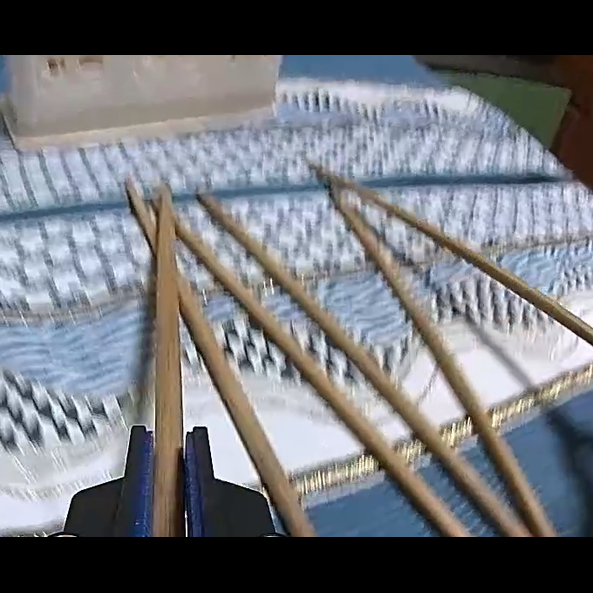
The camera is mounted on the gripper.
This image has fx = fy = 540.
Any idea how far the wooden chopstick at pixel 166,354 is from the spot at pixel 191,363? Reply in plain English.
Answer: Roughly 1.8 centimetres.
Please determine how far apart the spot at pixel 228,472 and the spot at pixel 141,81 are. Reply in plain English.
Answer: It comes to 24.2 centimetres.
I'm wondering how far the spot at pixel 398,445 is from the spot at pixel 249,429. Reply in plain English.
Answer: The distance is about 6.0 centimetres.
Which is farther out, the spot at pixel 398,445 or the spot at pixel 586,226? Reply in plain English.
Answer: The spot at pixel 586,226, it's more distant.
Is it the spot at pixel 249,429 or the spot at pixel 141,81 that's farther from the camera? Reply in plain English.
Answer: It would be the spot at pixel 141,81.
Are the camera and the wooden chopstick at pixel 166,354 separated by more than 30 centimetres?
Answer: no
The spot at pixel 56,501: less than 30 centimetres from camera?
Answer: yes
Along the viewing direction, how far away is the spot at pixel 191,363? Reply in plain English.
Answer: Maybe 20.6 centimetres.
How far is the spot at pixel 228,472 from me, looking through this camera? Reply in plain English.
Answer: The depth is 17.7 centimetres.
